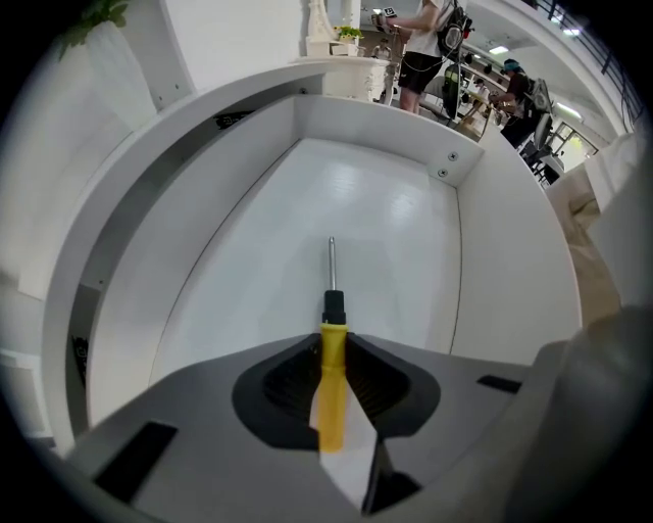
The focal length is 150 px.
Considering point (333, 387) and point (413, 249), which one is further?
point (413, 249)

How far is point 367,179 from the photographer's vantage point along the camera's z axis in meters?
0.17

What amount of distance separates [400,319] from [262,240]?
0.463ft

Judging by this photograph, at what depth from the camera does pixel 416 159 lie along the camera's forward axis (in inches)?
7.49

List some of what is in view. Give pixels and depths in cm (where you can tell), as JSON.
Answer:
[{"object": "screwdriver", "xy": [331, 357]}, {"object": "drawer", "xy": [389, 204], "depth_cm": 15.7}]

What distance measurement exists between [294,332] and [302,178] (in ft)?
0.55

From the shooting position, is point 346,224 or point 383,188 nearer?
point 346,224

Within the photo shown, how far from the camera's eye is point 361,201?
0.16m

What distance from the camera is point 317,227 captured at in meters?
0.14

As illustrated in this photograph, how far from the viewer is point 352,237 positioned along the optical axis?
5.54 inches

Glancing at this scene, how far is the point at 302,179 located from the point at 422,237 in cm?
15.0

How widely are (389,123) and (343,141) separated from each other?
0.248ft

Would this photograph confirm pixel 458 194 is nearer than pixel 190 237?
No

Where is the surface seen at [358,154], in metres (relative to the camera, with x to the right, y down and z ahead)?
(0.041, -0.151, 0.193)

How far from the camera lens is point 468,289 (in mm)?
128

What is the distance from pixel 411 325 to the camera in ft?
0.37

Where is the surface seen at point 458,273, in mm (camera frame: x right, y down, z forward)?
(147, 15, 146)

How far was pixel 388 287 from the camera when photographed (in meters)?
0.12
